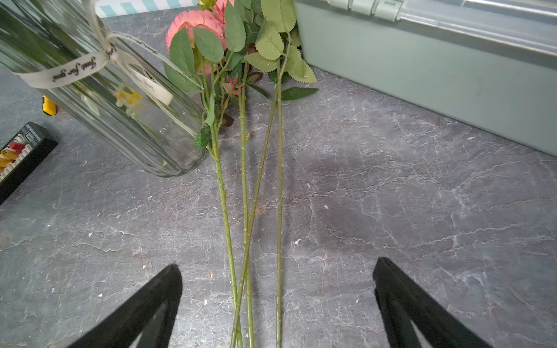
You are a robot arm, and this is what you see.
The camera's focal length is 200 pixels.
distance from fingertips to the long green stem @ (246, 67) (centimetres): 27.7
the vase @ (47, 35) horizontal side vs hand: left
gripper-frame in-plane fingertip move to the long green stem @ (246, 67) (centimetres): 4.4 left; 8.4 up
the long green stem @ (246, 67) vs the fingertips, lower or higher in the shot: higher
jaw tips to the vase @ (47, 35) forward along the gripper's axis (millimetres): 81
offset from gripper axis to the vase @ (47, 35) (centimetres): 14.5 left; 10.3 up
